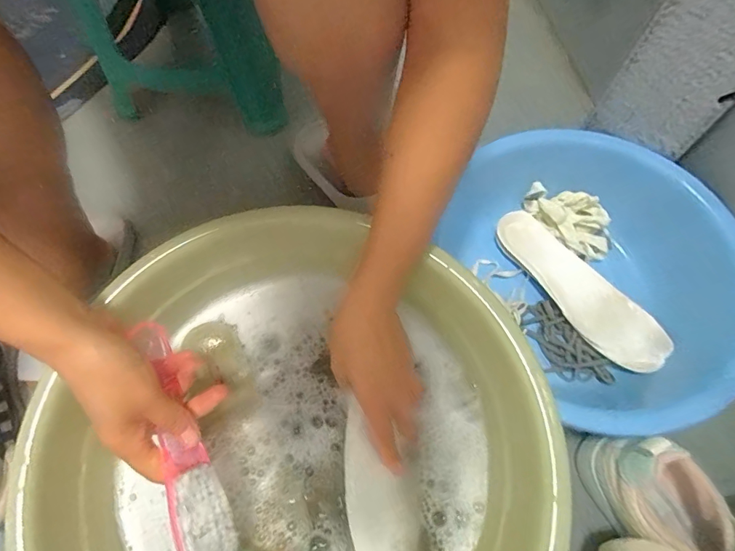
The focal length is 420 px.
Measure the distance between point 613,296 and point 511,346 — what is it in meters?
0.247

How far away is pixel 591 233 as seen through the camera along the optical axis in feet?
1.820

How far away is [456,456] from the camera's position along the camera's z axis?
389 mm

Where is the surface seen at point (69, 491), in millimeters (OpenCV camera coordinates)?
(-241, 174, 316)

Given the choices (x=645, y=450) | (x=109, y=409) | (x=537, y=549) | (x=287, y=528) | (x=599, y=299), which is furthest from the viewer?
(x=599, y=299)

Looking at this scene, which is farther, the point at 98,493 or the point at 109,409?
the point at 98,493

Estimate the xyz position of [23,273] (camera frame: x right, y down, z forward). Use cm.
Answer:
(-22.5, -0.1, 25.3)

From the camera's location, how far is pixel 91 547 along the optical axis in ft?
1.030

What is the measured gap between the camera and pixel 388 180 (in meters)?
0.335

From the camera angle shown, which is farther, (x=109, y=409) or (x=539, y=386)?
(x=539, y=386)

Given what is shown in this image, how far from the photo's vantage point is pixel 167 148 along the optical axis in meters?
0.594

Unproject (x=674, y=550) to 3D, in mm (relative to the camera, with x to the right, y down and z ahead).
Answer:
(250, 227, 371)

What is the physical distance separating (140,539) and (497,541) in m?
0.300

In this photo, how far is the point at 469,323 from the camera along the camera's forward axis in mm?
386

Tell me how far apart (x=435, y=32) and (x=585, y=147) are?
32.0cm

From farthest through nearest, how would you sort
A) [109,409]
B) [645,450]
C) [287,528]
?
[645,450] → [287,528] → [109,409]

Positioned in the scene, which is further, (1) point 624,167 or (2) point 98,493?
(1) point 624,167

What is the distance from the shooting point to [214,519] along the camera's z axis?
30.1 cm

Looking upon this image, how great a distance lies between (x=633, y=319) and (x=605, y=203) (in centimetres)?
14.5

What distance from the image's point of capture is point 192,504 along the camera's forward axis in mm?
291

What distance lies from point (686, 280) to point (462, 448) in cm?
33.3

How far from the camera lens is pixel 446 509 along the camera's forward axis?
0.370 metres

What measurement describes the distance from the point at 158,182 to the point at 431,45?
1.521 feet
